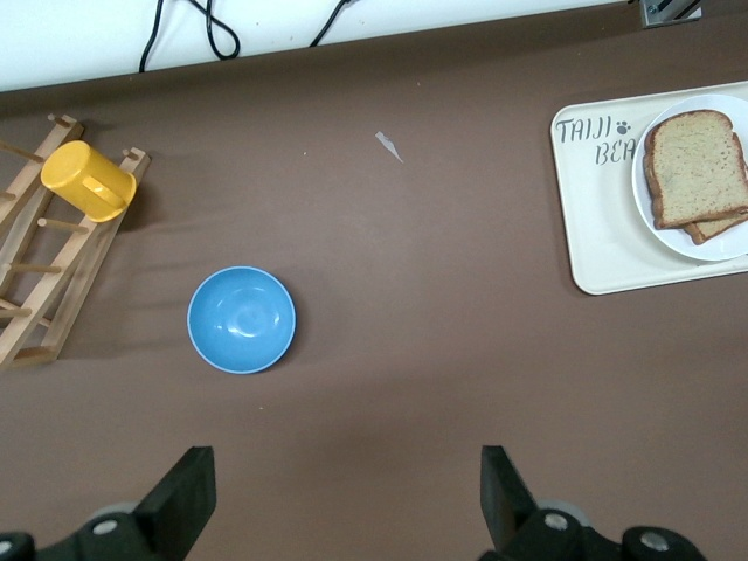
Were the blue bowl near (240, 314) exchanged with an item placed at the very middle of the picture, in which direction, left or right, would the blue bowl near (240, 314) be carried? right
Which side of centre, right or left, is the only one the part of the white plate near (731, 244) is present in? right
